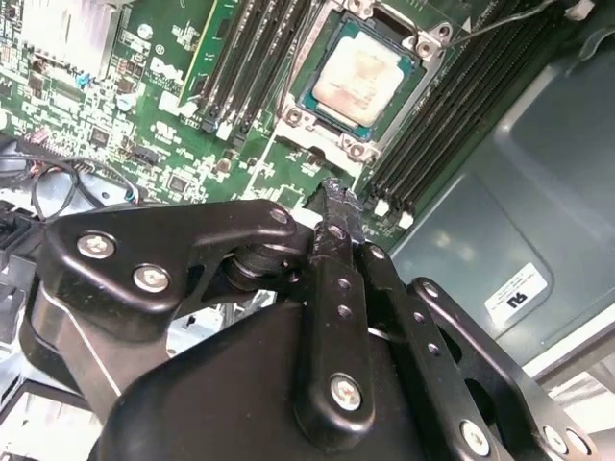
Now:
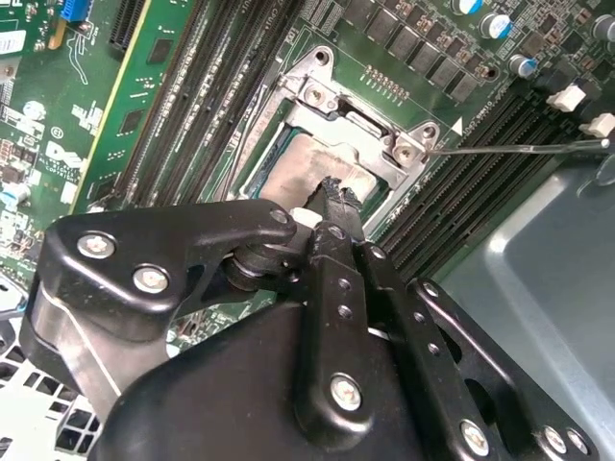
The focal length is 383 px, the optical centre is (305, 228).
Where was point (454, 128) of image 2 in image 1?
[464, 27]
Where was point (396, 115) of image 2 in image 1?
[418, 18]
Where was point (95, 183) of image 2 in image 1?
[193, 83]
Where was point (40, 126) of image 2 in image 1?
[148, 44]
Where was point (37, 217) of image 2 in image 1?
[140, 124]
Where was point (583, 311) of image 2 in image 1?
[566, 150]
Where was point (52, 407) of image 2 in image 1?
hidden
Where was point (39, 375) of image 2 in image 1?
hidden
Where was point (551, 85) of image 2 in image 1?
out of view
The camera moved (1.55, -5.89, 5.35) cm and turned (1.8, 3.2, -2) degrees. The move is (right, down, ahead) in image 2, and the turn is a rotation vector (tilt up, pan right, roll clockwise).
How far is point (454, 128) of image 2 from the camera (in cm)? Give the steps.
Match in image 1: (464, 27)
Lens distortion: small
Without the rotation = (464, 27) rotated by (-1.8, -3.2, 2) degrees = (444, 51)
Disparity in y = 51 - 128 = -77 px
Pixels from centre = 51 - 228 = -177 px
Depth = (focal length × move down - pixels from centre × move ahead) / disparity = (383 × (-5.89) - (-177) × 5.35) / (-77) = (-2255.87 - (-946.95)) / (-77) = -1308.92 / (-77) = 17.0 cm
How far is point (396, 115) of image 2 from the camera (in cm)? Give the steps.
Match in image 1: (418, 18)
Lens distortion: small
Without the rotation = (418, 18) rotated by (-1.8, -3.2, 2) degrees = (400, 40)
Disparity in y = 40 - 115 = -75 px
Pixels from centre = 40 - 228 = -188 px
Depth = (focal length × move down - pixels from centre × move ahead) / disparity = (383 × (-5.89) - (-188) × 5.35) / (-75) = (-2255.87 - (-1005.8)) / (-75) = -1250.07 / (-75) = 16.7 cm
